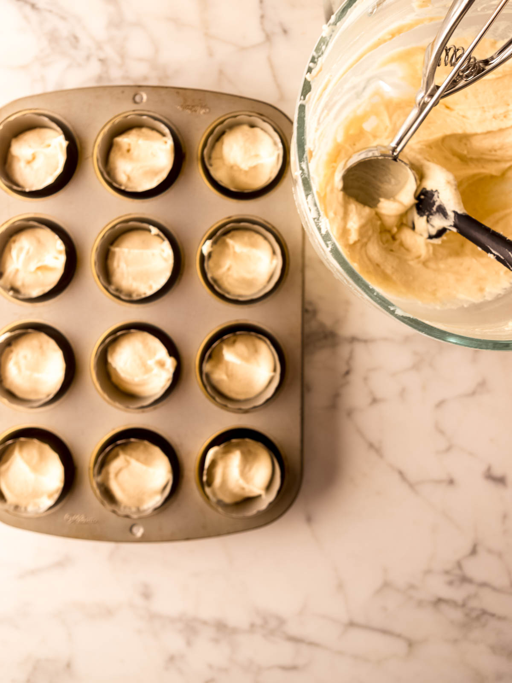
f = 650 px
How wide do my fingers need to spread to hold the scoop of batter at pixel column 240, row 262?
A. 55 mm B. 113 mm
A.

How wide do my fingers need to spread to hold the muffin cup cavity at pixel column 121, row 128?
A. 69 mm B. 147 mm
A.

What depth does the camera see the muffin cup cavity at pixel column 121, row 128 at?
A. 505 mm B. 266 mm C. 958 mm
A.

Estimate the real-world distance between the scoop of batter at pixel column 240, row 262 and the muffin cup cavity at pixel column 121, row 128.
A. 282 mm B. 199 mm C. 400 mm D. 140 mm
D.

